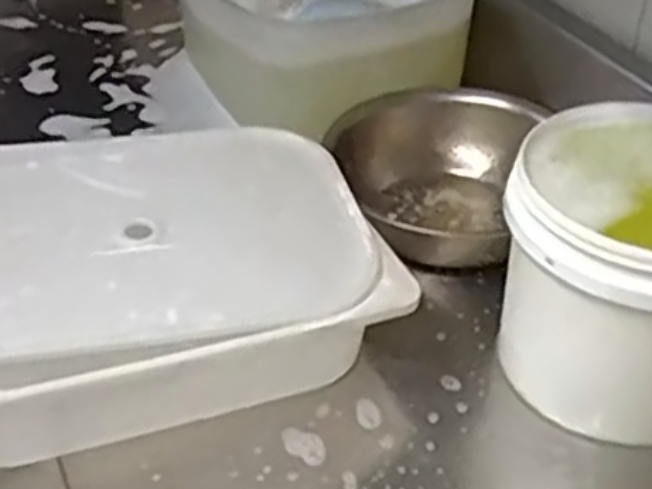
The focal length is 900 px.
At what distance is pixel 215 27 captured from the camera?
1.107m

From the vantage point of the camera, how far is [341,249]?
0.780 meters

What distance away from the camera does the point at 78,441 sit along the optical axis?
0.690 m

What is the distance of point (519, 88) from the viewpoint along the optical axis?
108.7 cm

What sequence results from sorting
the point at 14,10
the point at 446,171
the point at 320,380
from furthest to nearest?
the point at 14,10 → the point at 446,171 → the point at 320,380

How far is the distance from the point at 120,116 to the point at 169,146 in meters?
0.317

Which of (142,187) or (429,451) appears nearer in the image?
(429,451)

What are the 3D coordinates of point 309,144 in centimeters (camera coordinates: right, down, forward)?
(-1.7, -9.6, 86.9)

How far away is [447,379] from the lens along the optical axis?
79.6 cm

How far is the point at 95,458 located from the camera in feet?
2.313

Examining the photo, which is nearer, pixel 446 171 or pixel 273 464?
pixel 273 464

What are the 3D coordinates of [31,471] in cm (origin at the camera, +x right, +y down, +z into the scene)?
(-22.6, 17.4, 68.3)

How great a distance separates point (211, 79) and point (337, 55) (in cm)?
16.8

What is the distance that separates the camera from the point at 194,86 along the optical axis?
112.6cm

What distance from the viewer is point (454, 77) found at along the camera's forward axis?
1.083m

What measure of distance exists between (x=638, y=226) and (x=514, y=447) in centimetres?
20.0

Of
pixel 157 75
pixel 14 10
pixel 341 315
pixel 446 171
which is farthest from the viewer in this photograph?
pixel 14 10

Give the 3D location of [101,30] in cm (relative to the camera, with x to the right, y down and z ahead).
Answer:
(-32.6, -31.0, 130.0)

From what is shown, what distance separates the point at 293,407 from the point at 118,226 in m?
0.218

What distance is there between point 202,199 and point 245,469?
243 millimetres

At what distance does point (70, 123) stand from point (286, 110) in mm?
274

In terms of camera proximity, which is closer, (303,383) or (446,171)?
(303,383)

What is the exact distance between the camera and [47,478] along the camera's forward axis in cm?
68.9
